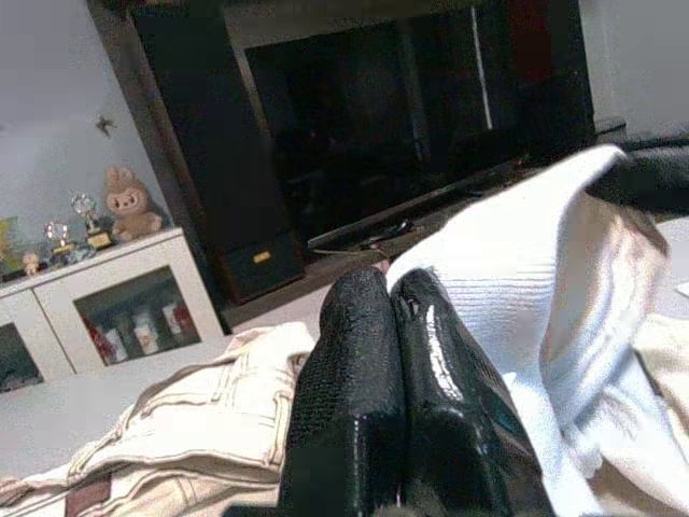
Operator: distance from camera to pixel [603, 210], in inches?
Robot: The camera is 5.3 in from pixel [603, 210].
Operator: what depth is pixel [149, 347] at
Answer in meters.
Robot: 1.233 m, roughly.
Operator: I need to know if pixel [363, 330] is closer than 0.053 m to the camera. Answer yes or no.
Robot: no
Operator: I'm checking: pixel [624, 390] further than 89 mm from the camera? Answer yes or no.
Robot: yes
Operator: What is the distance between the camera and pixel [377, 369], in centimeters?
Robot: The camera is 6.2 cm from pixel [377, 369].
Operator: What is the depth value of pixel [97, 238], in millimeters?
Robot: Looks like 1347 mm.
